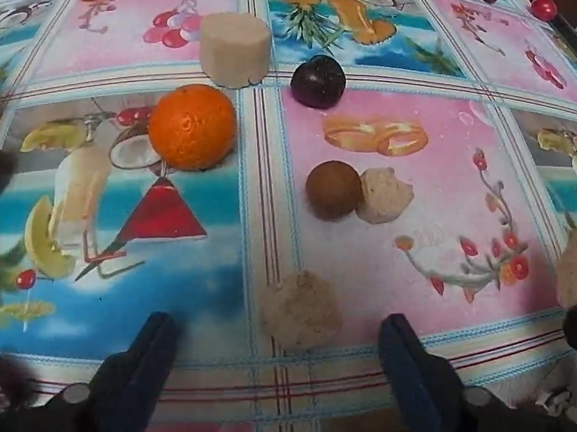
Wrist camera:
When the wrist drifts right in the image from above the beige cylinder near (x=234, y=48), is it going toward or away from the brown fruit near (x=332, y=191)?
toward
With scissors working up from the picture's bottom, which of the brown fruit near (x=332, y=191) or the dark plum do they reach first?
the brown fruit
When handing tools across in bottom-to-top image order, which of the dark plum or the brown fruit near (x=332, y=191) passes over first?
the brown fruit
Suppose the robot is aiming for the beige cylinder near (x=234, y=48) but is positioned above the brown fruit near (x=332, y=191) by mistake. To fix this, should it move right or left?
left
